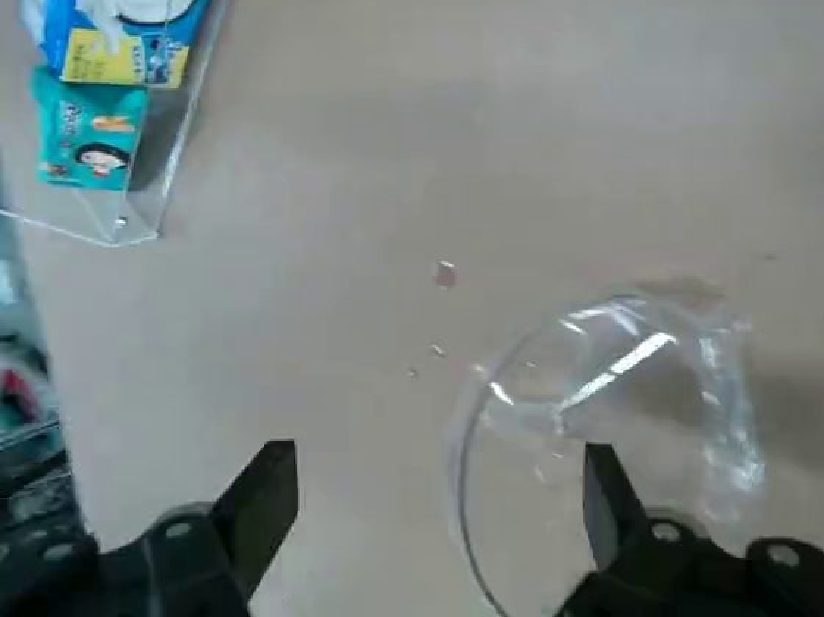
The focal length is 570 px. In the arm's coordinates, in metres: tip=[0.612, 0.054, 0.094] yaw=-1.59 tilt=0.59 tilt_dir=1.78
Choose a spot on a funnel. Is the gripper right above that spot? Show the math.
Funnel: pixel (608, 404)
Going straight down, the gripper lands at: (587, 345)
Error right in the image ≈ 0.010 m
Error up in the image ≈ -0.024 m
Image right, in the arm's axes = (cos(yaw), sin(yaw)) = (cos(-1.59), sin(-1.59)) = (-0.019, -1.000)
Image up, in the arm's axes = (-sin(yaw), cos(yaw)) = (1.000, -0.019)
Move = error right × image right + error up × image up = 0.010 × (-0.019, -1.000) + (-0.024) × (1.000, -0.019) = (-0.024, -0.010) m
Goal = tip + move = (0.612, 0.054) + (-0.024, -0.010) = (0.588, 0.044) m
Distance to move = √((-0.024)² + (-0.010)²) = 0.026 m
Lined up (within 0.02 m)? 0.026 ≥ 0.02, so no
